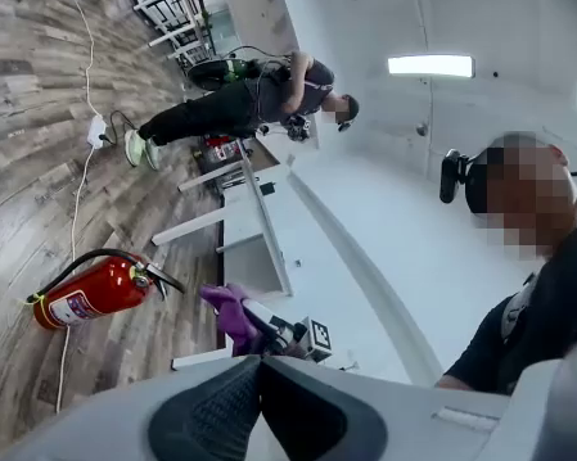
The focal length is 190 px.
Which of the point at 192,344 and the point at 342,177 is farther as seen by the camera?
the point at 342,177

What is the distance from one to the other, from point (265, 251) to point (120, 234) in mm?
1511

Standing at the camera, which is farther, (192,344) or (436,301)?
(436,301)

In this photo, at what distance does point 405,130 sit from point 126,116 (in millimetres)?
3403

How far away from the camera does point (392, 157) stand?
3061 millimetres

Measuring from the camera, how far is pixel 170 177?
1.604 meters

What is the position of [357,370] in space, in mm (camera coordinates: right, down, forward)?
(438, 796, 953)

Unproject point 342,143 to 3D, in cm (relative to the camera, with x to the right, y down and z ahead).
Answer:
(105.5, -168.8, 371.2)

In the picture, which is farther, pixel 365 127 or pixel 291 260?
pixel 365 127

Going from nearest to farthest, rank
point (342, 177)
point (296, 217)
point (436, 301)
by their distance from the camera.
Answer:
point (436, 301) < point (296, 217) < point (342, 177)

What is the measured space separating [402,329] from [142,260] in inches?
60.04

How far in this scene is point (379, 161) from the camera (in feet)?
10.397

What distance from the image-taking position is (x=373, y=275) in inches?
62.46

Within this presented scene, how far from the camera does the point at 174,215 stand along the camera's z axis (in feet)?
4.751

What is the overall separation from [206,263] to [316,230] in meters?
1.265

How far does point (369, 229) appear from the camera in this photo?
1904 millimetres

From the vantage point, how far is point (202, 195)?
8.231 feet

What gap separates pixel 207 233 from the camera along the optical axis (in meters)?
2.170

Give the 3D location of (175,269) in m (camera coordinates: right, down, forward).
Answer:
(-0.769, 0.248, 1.170)

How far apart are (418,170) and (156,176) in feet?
10.391

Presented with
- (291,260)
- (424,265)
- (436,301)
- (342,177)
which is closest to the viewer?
(436,301)

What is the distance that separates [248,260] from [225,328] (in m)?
1.844

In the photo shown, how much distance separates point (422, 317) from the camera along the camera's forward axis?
1.111m
